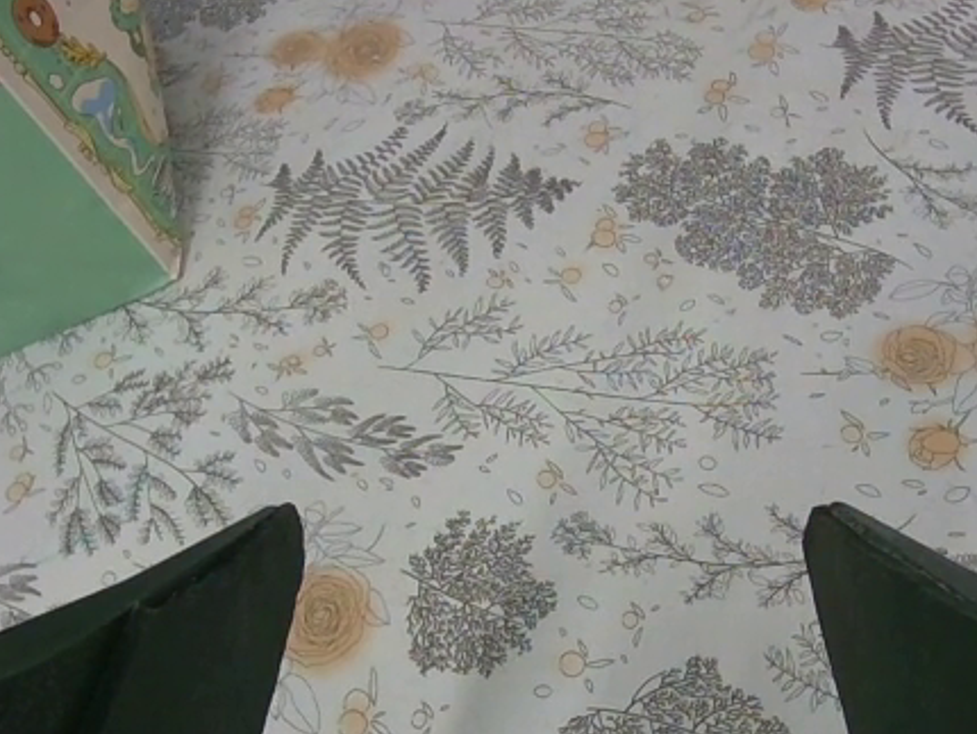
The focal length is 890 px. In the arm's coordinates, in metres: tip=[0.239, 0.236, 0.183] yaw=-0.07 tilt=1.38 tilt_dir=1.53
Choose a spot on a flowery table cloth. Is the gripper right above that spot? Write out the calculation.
Flowery table cloth: pixel (657, 207)
Spot straight below the gripper: (652, 718)
Gap right in the picture ~ 0.015 m
Gap up in the picture ~ 0.221 m
Picture right, in the arm's axes = (cos(yaw), sin(yaw)) = (cos(-0.07), sin(-0.07)) = (0.998, -0.070)
Picture up, in the arm's axes = (-sin(yaw), cos(yaw)) = (0.070, 0.998)
Move = gap right * picture right + gap up * picture up = 0.015 * (0.998, -0.070) + 0.221 * (0.070, 0.998) = (0.030, 0.220) m
Target = tip + move = (0.239, 0.236) + (0.030, 0.220) = (0.269, 0.456) m
Length of the move = sqrt(0.030**2 + 0.220**2) = 0.222 m
Lined up (within 0.02 m)? 0.222 >= 0.02, so no
